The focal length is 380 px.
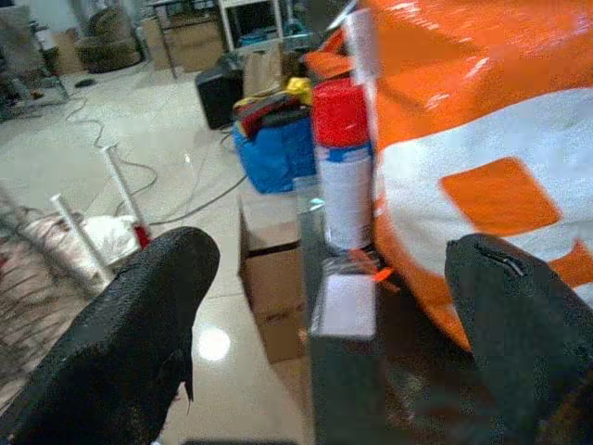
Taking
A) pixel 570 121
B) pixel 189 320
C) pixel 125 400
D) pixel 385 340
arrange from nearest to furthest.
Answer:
pixel 125 400 → pixel 189 320 → pixel 570 121 → pixel 385 340

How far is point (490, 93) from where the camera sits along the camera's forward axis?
206 millimetres

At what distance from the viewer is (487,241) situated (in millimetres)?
87

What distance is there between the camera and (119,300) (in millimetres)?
66

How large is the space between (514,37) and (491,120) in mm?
43

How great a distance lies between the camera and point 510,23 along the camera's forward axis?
196 millimetres

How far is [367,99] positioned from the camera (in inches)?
11.30

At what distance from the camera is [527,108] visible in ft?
0.676

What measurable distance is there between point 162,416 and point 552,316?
72mm

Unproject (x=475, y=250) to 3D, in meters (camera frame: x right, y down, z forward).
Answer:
(0.041, 0.007, 0.087)

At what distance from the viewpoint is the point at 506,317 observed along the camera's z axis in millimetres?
74

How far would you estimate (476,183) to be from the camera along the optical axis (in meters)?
0.233

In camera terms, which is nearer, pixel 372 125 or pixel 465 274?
pixel 465 274

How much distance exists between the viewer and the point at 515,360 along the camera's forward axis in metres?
0.071

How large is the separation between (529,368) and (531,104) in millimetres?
186

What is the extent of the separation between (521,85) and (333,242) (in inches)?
10.07

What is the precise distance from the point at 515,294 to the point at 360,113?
245 mm

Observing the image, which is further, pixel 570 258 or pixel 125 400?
pixel 570 258

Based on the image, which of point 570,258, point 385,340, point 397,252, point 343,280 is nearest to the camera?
point 570,258

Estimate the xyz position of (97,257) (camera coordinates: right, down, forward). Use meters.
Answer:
(-0.597, 0.104, 1.114)

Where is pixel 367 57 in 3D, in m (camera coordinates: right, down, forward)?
(0.044, -0.105, 0.240)

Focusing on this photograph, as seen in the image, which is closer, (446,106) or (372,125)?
(446,106)

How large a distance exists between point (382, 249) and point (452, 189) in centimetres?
9.7
